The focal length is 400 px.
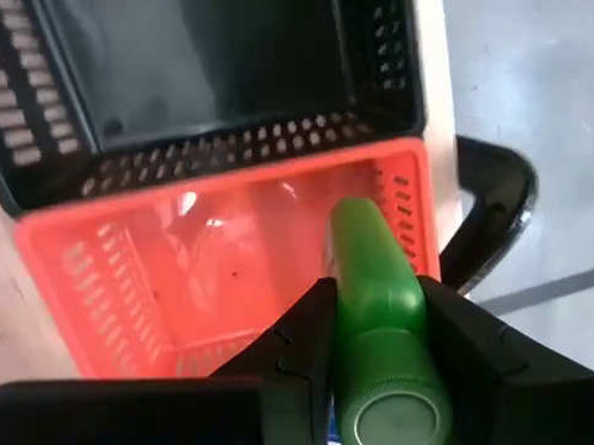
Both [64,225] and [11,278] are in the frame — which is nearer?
[64,225]

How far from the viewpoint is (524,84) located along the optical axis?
3.400 ft

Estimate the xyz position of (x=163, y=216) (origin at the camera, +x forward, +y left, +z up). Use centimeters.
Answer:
(20.6, 6.5, 0.3)

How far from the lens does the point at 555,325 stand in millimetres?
1315

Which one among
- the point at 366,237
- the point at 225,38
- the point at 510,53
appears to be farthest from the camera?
the point at 510,53

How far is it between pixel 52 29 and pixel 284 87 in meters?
0.098

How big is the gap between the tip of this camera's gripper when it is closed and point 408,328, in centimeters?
2.4

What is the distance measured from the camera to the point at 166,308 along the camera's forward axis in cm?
22.2

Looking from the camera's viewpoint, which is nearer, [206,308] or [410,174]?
[410,174]

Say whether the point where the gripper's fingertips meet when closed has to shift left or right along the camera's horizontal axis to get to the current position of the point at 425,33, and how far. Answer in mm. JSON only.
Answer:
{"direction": "right", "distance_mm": 40}

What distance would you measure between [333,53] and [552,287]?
140.3 cm

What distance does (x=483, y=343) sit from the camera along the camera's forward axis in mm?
65

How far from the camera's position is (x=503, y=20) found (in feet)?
3.206

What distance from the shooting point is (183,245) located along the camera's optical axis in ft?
0.696

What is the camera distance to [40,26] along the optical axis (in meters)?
0.176

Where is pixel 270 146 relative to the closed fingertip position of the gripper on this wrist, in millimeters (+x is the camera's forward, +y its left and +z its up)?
(60, 33, 50)

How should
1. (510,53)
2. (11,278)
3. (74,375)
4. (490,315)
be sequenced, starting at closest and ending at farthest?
(490,315) < (11,278) < (74,375) < (510,53)

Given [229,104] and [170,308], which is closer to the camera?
[229,104]

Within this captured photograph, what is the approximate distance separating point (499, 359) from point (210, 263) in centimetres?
17.5

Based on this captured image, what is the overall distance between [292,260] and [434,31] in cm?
13.8

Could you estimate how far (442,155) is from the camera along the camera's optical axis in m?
0.212

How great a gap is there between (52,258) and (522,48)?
120.0cm

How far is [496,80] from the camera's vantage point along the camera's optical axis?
40.39 inches

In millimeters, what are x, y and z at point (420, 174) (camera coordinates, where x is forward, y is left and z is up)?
(154, -49, 19)

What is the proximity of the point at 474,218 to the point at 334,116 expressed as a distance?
89 mm

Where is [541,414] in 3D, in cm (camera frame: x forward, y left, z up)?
(4.6, -3.0, -2.4)

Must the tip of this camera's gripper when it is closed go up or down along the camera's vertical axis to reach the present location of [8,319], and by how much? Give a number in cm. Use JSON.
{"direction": "down", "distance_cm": 3.2}
